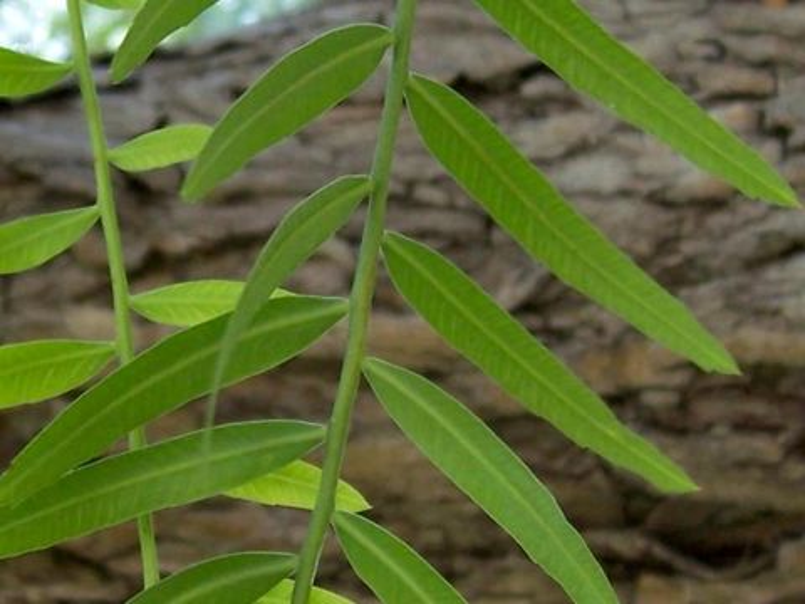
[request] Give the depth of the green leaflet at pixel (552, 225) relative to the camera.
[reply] 20.9 cm
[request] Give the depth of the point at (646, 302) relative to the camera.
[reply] 21.0 cm
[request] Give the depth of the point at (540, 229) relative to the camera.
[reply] 20.9 cm
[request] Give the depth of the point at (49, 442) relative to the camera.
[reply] 20.5 cm
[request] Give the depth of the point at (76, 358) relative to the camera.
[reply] 25.3 cm
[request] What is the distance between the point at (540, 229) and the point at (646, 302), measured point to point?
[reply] 1.3 cm
